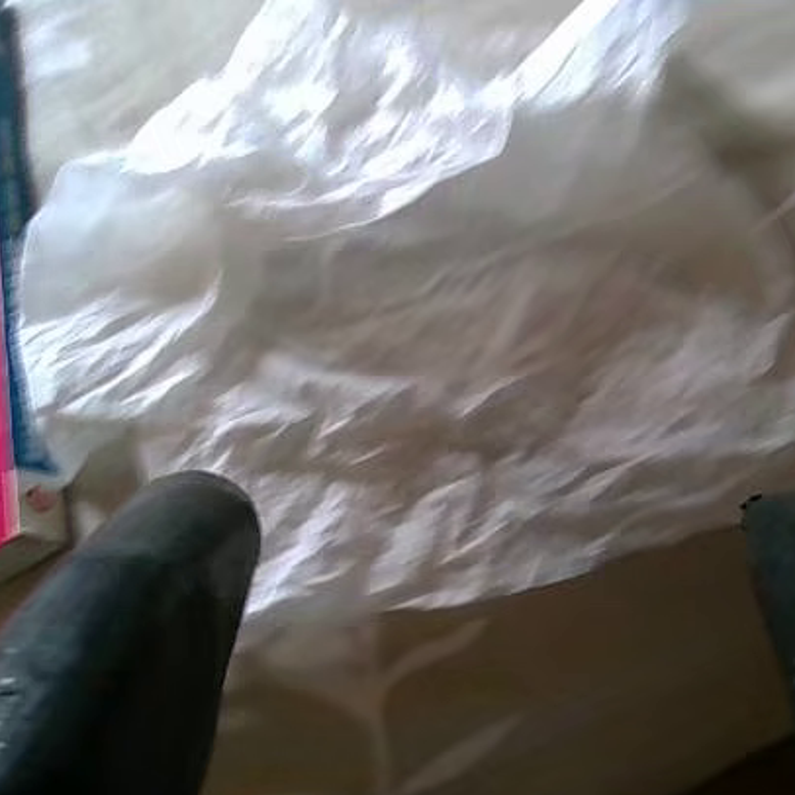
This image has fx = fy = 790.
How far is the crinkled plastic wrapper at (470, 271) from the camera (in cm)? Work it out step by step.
Actual span ≈ 17.0 cm
Endpoints: (37, 412), (737, 185)
Apparent span = √((737 − 37)² + (412 − 185)²) = 736 px
Depth = focal length × actual span / apparent span = 790 × 17.0 / 736 = 18.2 cm
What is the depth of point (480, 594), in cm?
17.3
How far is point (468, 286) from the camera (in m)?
0.18
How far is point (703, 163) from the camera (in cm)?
18.1
